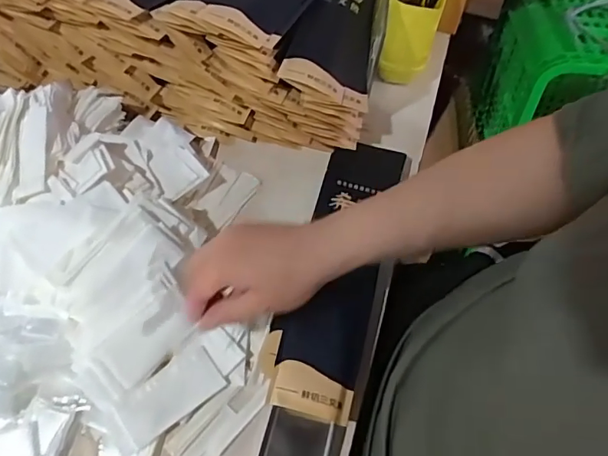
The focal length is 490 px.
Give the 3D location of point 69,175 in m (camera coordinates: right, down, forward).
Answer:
(-0.230, -0.051, 0.475)

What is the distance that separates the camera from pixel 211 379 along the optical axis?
438 mm

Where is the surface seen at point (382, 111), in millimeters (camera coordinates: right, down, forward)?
(101, -150, 628)

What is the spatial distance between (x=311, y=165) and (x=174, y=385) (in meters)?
0.293

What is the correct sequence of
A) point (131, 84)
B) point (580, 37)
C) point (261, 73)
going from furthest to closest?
1. point (580, 37)
2. point (131, 84)
3. point (261, 73)

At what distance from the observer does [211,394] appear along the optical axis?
1.421ft

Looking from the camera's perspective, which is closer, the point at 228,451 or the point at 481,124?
the point at 228,451

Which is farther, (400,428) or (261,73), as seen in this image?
(261,73)

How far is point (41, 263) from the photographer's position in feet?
1.447

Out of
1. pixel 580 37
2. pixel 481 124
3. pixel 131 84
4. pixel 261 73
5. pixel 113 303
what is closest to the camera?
pixel 113 303

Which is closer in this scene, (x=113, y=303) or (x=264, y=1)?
(x=113, y=303)

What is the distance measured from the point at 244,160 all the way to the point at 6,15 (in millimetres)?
321

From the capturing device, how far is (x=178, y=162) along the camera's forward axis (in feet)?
1.733

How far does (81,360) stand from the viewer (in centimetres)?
41.3

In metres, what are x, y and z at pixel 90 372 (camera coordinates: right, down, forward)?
(-0.177, 0.119, 0.411)

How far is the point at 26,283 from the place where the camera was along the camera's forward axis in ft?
1.440

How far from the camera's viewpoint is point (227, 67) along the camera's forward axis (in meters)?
0.517

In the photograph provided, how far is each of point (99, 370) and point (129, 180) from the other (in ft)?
0.607

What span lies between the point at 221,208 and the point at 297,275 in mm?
195

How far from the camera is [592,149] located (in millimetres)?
348

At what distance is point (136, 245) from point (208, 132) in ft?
0.676

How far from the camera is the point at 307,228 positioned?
396 mm

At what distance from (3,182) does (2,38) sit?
222 mm
